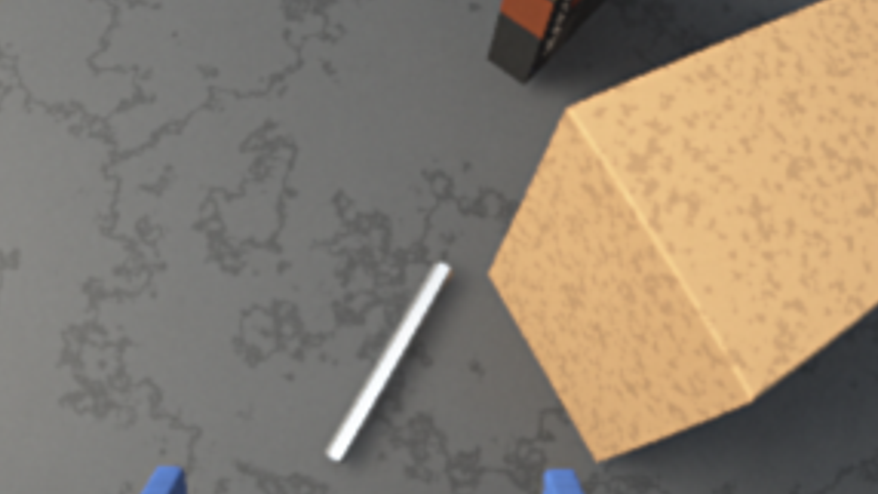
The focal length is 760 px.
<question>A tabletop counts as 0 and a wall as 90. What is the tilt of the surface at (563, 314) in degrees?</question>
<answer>~90°.</answer>
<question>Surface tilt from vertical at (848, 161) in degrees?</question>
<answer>~90°.</answer>
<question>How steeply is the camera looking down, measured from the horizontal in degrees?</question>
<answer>~67°.</answer>
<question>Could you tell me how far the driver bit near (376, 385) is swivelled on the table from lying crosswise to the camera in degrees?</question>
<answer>~62°.</answer>
